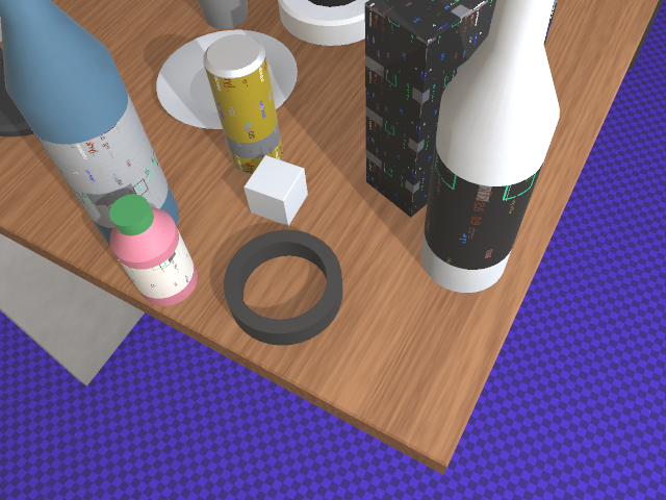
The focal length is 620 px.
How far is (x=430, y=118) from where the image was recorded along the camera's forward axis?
0.49 m

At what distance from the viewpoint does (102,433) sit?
1.34m

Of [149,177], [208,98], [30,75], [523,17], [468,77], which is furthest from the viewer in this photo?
[208,98]

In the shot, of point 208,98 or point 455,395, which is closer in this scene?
point 455,395

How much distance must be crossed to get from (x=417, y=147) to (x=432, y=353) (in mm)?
170

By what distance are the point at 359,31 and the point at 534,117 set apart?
15.09 inches

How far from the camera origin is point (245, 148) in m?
0.59

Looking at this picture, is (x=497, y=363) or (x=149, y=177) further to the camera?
(x=497, y=363)

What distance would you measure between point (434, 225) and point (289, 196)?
143 millimetres

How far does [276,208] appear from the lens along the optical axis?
0.57 metres

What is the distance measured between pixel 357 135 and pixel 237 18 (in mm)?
230

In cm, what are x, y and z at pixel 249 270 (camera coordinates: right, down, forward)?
(-7.5, 1.8, 55.5)

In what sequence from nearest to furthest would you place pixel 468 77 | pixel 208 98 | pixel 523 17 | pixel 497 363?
pixel 523 17
pixel 468 77
pixel 208 98
pixel 497 363

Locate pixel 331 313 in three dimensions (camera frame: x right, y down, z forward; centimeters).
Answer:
(-0.1, 5.3, 52.0)

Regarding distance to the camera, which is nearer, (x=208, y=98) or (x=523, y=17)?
(x=523, y=17)

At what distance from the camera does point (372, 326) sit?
529 mm

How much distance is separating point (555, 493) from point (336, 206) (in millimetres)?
928

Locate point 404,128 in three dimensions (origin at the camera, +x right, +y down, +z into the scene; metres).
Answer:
(0.057, -0.098, 0.500)

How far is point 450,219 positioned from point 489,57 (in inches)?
5.36

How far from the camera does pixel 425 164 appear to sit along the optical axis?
0.53 meters

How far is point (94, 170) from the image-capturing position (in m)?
0.48

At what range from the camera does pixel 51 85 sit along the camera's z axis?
0.42m

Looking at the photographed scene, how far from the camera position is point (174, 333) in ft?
4.78
